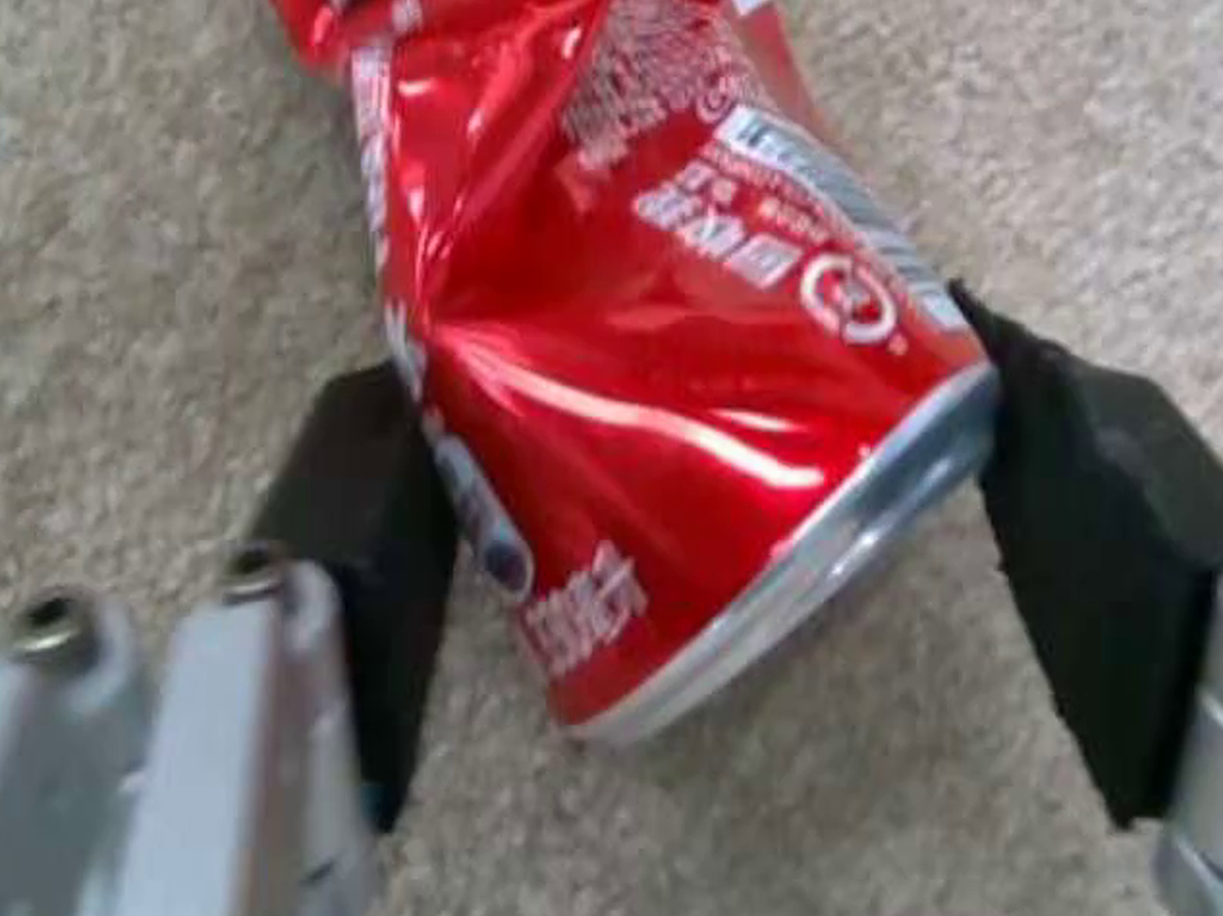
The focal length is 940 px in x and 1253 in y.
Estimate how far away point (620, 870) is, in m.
0.119
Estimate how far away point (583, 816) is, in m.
0.120
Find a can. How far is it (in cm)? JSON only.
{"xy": [693, 373], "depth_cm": 9.5}
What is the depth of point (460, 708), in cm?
12.2
